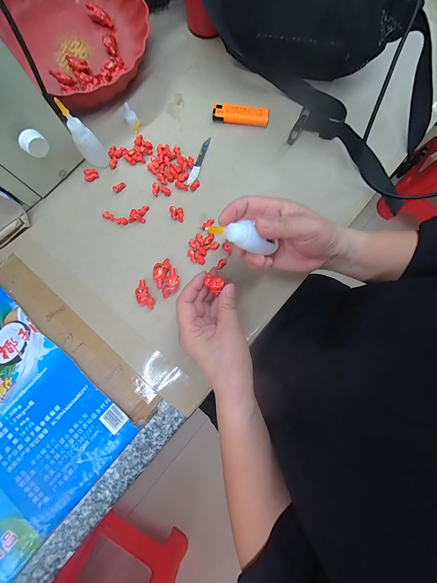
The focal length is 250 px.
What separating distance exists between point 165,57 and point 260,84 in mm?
153

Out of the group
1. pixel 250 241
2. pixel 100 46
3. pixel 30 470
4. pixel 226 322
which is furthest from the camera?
pixel 100 46

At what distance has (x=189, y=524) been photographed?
3.200 ft

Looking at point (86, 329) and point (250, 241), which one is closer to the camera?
point (250, 241)

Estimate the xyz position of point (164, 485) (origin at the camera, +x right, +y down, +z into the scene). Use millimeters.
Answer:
(-214, 769, 982)

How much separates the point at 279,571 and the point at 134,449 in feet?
0.589

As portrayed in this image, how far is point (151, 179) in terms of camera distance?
34.6cm

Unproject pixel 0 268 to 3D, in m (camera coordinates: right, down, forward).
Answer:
(-0.288, -0.030, 0.326)

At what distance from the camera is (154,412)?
11.67 inches

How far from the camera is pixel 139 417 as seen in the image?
289 millimetres

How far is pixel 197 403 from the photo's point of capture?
300 mm

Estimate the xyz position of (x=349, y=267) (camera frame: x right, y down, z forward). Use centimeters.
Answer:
(15.6, -2.9, 29.6)

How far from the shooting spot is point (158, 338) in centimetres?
31.0

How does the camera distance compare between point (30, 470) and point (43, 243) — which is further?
point (43, 243)

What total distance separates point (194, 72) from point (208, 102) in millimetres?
57

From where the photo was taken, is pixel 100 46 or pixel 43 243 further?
pixel 100 46

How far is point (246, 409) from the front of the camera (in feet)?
0.814

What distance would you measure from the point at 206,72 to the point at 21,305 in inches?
16.78

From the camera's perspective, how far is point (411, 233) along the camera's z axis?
1.014 ft

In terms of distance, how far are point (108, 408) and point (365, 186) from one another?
0.441 meters

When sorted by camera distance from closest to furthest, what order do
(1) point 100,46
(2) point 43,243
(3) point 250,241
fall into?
1. (3) point 250,241
2. (2) point 43,243
3. (1) point 100,46

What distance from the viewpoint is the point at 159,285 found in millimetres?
312

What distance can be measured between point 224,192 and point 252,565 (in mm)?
417
